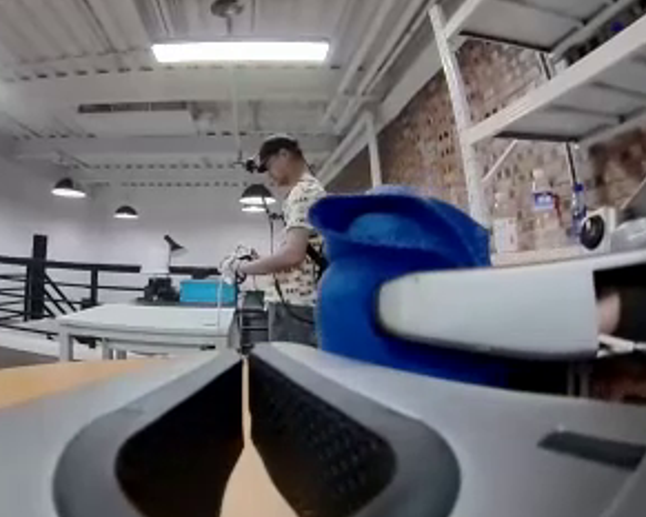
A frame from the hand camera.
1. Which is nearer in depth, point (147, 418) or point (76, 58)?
Point (147, 418)
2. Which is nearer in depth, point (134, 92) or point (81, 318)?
Point (81, 318)
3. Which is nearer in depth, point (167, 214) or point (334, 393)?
Point (334, 393)
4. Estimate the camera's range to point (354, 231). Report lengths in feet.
0.4 ft
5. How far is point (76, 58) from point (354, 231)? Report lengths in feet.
11.4 ft
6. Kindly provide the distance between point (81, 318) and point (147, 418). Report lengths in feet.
5.3 ft
